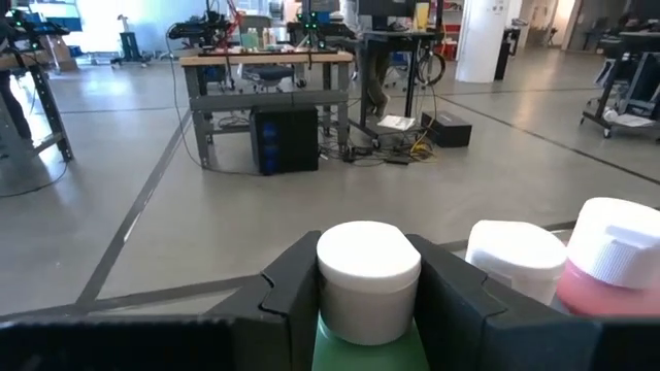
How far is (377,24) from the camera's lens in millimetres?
2630

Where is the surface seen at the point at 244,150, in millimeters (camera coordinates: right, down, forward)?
(-771, -329, 2925)

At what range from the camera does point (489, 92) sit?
4.949 m

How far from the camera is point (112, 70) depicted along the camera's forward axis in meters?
5.384

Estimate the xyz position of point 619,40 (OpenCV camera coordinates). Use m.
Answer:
(2.704, -1.398, 3.125)

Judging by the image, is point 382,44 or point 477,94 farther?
point 477,94

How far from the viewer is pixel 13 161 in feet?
7.301

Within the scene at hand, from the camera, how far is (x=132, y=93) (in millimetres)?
4496

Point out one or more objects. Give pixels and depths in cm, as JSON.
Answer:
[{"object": "green bottle", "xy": [366, 345], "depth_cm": 8.4}]

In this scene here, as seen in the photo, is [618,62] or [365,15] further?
[618,62]

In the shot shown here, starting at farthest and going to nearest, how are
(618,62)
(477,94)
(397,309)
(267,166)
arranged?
(477,94), (618,62), (267,166), (397,309)

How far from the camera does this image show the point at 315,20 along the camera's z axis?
2651mm

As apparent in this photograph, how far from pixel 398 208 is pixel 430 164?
77.8 cm

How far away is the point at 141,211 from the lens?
204.0 cm

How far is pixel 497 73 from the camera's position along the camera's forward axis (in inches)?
216.32

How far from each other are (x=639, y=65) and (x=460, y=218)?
9.714 ft

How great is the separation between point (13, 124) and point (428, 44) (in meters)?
3.078

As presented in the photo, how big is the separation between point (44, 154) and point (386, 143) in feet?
9.666
